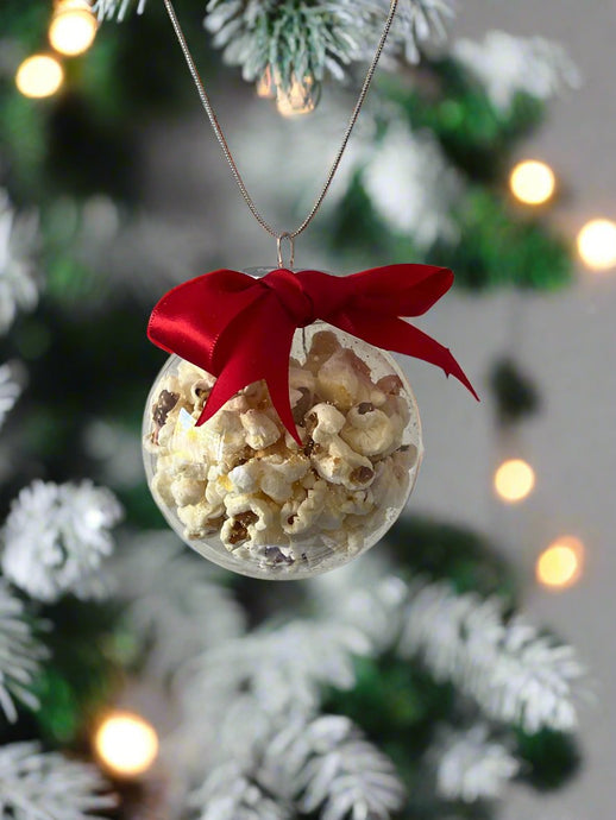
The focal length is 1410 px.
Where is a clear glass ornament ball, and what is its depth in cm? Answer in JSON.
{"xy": [283, 477], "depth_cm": 38.4}
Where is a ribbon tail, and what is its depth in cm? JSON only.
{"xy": [256, 360], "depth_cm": 37.8}
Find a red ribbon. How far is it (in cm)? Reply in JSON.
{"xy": [286, 306], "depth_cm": 39.5}
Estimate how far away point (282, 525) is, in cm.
38.9
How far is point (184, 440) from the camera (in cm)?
39.5
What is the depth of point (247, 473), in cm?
38.2
